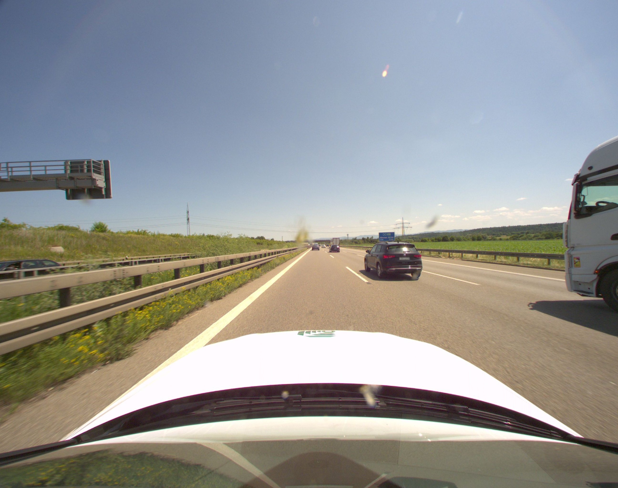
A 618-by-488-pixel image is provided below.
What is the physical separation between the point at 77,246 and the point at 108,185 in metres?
18.8

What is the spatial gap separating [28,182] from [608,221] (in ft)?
97.7

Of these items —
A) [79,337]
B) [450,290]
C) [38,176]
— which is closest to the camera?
[79,337]

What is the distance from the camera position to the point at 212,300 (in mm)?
6291

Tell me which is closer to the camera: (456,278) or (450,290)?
(450,290)

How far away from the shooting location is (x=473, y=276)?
33.9 feet

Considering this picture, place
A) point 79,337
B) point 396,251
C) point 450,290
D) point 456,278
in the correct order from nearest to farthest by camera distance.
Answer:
point 79,337 → point 450,290 → point 396,251 → point 456,278

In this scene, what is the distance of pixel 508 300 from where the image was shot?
19.6 ft

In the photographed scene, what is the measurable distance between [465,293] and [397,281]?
8.33 feet

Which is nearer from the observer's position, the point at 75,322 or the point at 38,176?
the point at 75,322

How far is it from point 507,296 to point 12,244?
40213 mm

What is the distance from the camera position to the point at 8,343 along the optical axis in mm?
2415

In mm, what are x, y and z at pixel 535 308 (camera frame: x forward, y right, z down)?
(5169, 4975, 1456)

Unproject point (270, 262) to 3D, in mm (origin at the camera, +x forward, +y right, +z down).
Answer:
(15998, -2986, 1338)

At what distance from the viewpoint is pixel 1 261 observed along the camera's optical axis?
2096cm

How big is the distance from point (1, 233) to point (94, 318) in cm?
3635

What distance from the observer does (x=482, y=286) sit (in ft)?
26.0

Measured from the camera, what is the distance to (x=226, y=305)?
18.7 ft

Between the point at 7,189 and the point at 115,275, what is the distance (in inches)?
910

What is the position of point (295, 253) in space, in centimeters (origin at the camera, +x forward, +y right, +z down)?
(3060, -232, 147)

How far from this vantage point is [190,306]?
509 cm

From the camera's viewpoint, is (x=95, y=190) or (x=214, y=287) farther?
(x=95, y=190)

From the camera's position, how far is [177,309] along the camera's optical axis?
4.45 metres
